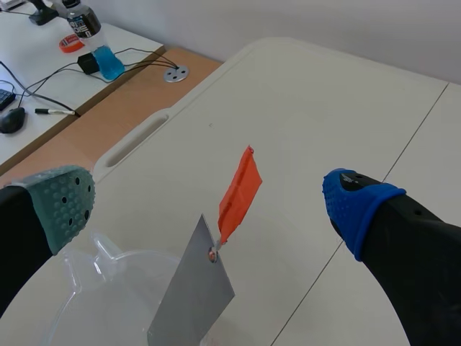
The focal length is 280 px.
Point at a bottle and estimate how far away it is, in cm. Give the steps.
Pixel: (82, 18)
Opposite edges: (83, 43), (102, 31)
Size in the image = √((102 − 83)² + (43 − 31)²) = 22 px
True size ≈ 5.8 cm
Distance from the camera = focal length × true size / size in the image = 280 × 5.8 / 22 = 73.8 cm
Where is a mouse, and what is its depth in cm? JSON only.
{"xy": [11, 122], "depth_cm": 75.9}
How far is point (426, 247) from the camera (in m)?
0.07
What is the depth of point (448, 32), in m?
0.40
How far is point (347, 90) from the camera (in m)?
0.34
